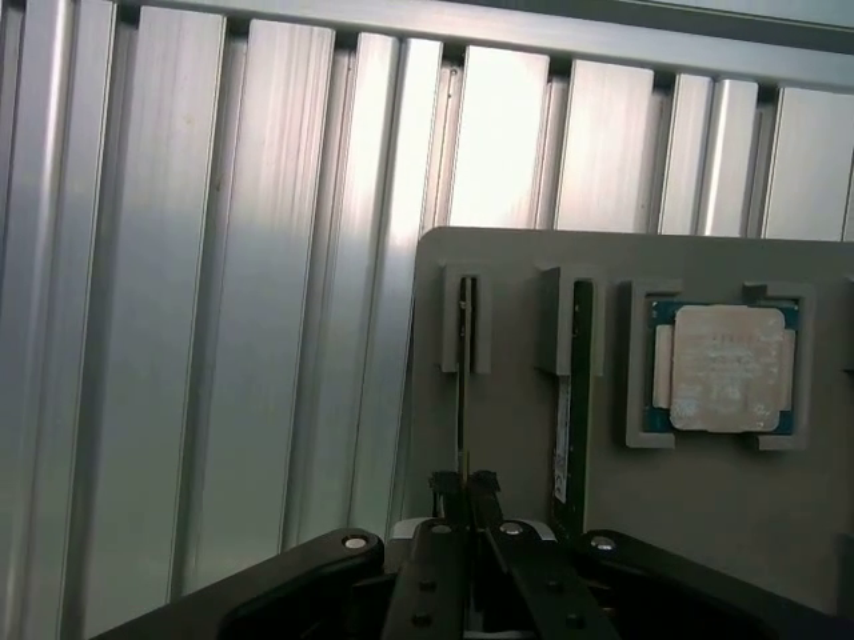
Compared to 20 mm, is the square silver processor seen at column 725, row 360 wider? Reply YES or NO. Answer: YES
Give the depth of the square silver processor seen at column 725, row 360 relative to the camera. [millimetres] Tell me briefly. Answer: Maybe 178 mm.
